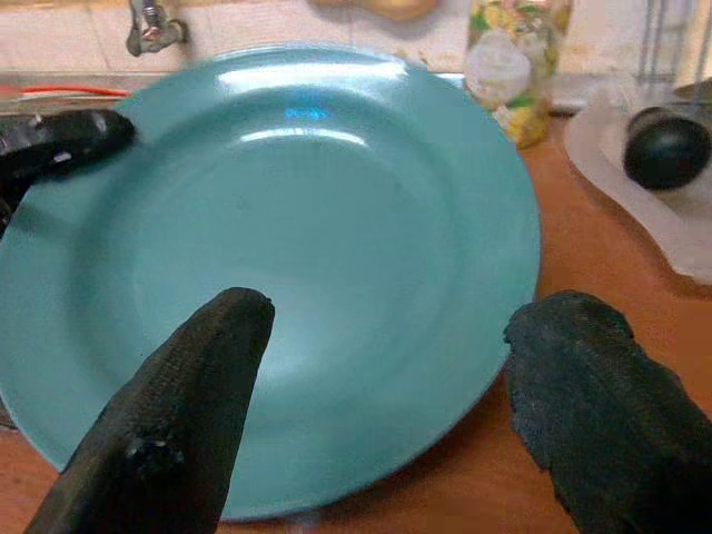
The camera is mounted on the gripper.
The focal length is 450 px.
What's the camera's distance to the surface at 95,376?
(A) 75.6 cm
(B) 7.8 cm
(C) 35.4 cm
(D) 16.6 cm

(D)

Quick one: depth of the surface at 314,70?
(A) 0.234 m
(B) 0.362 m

(A)

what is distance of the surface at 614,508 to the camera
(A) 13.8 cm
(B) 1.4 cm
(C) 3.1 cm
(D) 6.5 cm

(D)

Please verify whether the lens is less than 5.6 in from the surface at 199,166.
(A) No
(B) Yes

(A)

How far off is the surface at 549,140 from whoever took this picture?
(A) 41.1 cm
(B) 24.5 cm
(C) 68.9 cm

(A)

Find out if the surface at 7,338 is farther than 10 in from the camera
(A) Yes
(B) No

(B)

